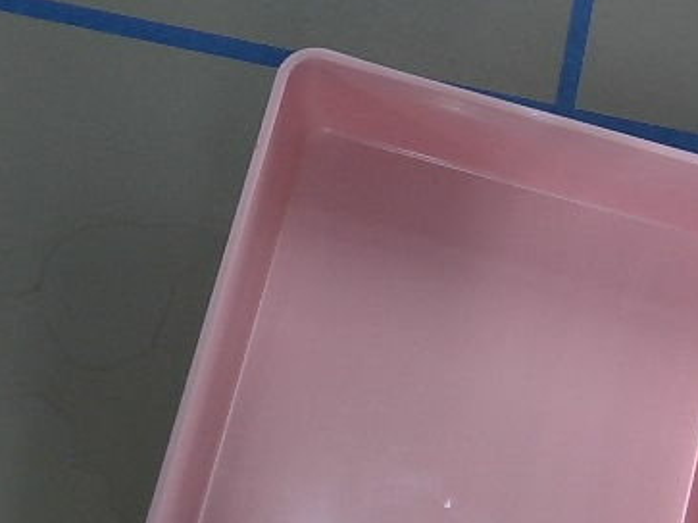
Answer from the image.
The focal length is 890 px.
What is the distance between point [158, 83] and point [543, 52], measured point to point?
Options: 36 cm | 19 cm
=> 19 cm
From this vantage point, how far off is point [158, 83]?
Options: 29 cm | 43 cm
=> 43 cm
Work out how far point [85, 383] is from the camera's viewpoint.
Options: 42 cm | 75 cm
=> 42 cm
